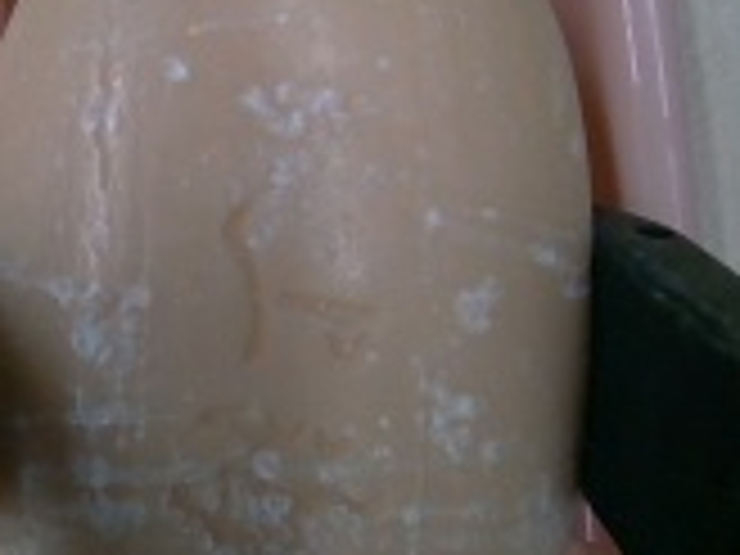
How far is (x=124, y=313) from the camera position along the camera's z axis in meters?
0.074

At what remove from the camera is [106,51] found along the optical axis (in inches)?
2.85

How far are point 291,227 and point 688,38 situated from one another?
3.48 inches

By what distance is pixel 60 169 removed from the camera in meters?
0.073

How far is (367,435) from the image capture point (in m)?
0.078

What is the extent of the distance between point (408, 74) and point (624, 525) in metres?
0.042

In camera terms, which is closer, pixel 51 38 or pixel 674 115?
pixel 51 38

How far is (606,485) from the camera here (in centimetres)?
9.1

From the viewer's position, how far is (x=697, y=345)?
0.078 m

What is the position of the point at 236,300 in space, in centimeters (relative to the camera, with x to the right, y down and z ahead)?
(-1.0, 0.2, 7.5)

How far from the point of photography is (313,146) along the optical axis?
0.075 m

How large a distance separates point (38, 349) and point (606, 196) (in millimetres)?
66

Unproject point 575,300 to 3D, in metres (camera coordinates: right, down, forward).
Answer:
(0.016, 0.002, 0.088)

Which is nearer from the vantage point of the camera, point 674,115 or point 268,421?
point 268,421

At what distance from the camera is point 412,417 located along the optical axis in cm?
7.9

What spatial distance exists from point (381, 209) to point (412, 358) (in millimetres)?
12
